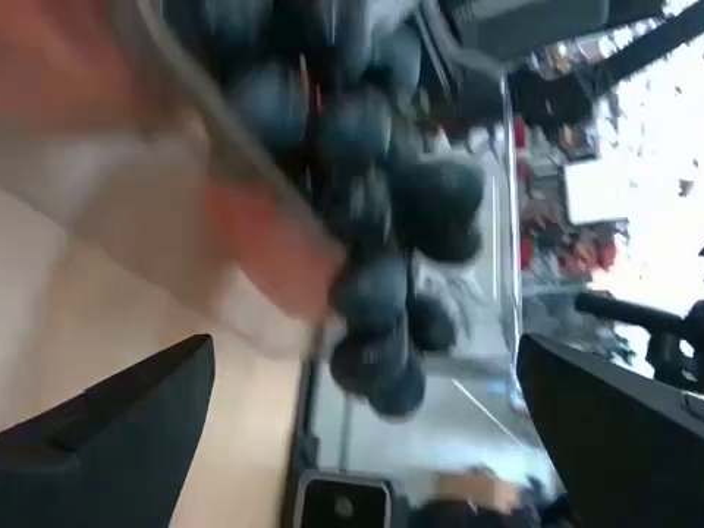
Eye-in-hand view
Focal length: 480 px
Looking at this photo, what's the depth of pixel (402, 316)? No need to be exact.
12 centimeters
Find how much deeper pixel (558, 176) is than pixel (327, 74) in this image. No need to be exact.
498 centimeters
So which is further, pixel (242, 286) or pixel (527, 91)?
Pixel (527, 91)
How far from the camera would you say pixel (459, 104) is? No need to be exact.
57 centimeters
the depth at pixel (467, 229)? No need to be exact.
11 centimeters
